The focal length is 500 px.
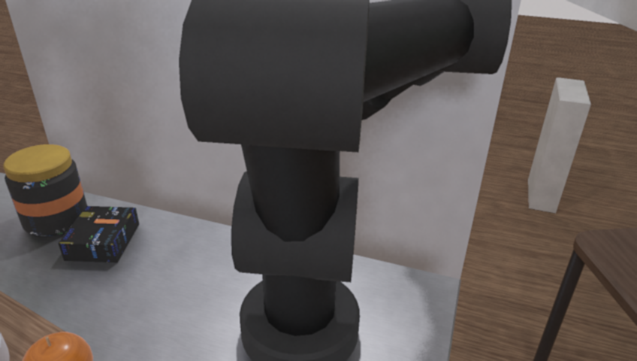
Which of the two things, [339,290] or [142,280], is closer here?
[339,290]

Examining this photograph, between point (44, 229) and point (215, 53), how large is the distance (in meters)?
0.509

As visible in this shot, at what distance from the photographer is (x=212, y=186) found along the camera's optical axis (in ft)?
3.464

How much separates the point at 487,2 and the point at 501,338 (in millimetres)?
1065

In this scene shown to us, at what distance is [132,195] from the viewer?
115.1cm

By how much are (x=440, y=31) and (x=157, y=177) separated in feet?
2.645

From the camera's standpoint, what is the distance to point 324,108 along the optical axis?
286mm

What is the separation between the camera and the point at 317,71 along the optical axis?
0.279 metres

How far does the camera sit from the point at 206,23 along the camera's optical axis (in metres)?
0.287

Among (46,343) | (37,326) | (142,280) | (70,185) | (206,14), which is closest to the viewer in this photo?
(206,14)

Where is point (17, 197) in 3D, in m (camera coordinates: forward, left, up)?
(0.643, 0.385, -0.022)

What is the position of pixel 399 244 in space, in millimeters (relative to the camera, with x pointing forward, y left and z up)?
(972, -156, -124)

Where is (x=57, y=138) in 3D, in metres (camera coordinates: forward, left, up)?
(1.138, 0.590, 0.096)

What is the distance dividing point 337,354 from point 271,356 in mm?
65

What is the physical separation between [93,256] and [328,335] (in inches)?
12.87

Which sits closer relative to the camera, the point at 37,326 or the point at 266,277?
the point at 266,277

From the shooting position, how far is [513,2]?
2.288ft

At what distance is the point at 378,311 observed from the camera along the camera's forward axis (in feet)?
1.881

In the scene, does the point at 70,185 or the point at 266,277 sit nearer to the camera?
the point at 266,277

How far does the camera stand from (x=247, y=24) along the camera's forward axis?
0.285m

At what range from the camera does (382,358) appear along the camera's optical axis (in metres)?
0.519

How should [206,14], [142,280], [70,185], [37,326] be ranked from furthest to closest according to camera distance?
[70,185] > [142,280] > [37,326] > [206,14]

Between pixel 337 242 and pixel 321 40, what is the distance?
0.631ft
